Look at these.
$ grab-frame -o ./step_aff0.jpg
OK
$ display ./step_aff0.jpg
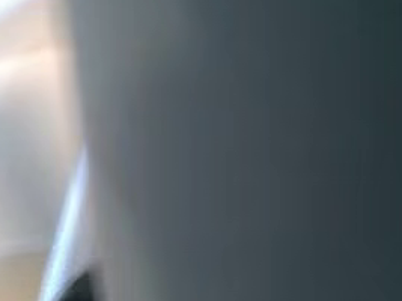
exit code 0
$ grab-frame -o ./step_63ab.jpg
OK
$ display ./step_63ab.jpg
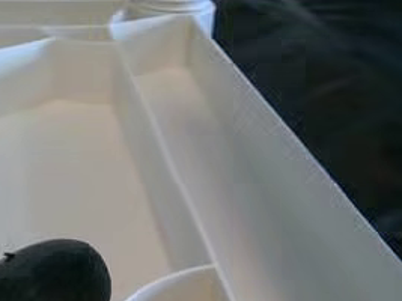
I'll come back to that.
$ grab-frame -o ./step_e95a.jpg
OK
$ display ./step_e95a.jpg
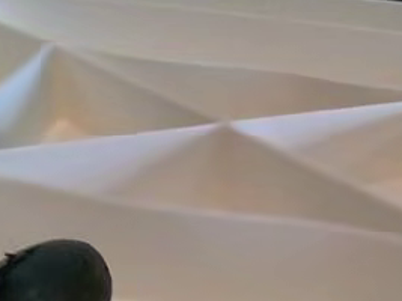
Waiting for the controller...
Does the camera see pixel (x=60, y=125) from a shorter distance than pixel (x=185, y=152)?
no

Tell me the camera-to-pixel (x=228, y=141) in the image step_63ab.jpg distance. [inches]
11.2 inches

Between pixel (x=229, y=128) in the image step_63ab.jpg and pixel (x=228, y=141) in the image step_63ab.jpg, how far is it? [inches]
0.3 inches

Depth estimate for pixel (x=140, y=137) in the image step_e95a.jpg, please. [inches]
7.5 inches

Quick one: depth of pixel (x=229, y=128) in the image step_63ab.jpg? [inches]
11.3 inches

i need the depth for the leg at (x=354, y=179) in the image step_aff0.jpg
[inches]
2.0 inches

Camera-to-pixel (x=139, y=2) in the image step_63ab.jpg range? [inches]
14.7 inches

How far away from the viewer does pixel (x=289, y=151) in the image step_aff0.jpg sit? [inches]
2.0 inches

